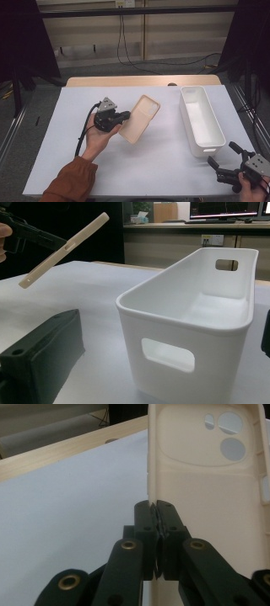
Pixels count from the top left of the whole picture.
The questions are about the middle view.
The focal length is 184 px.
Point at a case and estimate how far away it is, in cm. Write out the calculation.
Position in the image: (63, 248)
Edge pixels: (20, 286), (107, 215)
Size in the image = sqrt((107 - 20)^2 + (286 - 215)^2) = 112 px
True size ≈ 16.8 cm
Distance = focal length * true size / size in the image = 184 * 16.8 / 112 = 27.6 cm
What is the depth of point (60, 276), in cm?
54.6
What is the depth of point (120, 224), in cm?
141.7
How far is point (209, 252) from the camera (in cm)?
34.9
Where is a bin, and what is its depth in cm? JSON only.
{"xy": [195, 316], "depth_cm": 30.9}
